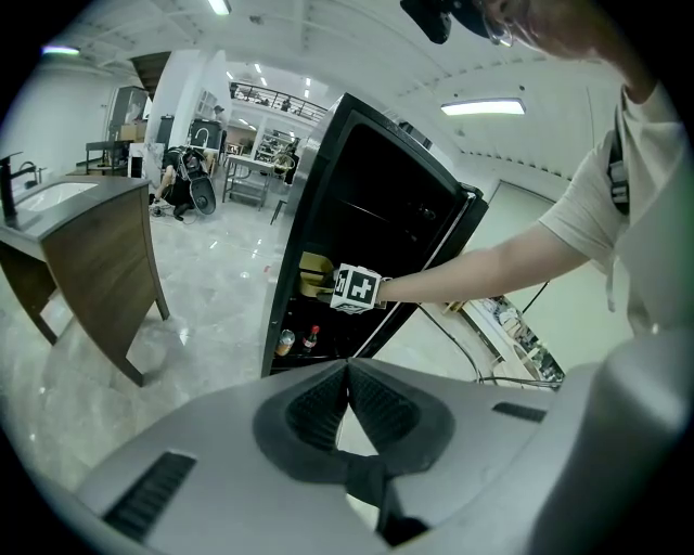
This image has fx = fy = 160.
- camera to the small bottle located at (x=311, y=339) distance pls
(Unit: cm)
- 66cm
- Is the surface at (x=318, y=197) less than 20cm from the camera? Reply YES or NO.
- NO
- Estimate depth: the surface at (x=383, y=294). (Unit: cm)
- 33cm
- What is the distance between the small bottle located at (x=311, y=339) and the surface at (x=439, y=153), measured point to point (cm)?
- 484cm
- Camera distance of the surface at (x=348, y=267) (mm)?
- 298mm
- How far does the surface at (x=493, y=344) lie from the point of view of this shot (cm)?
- 205cm
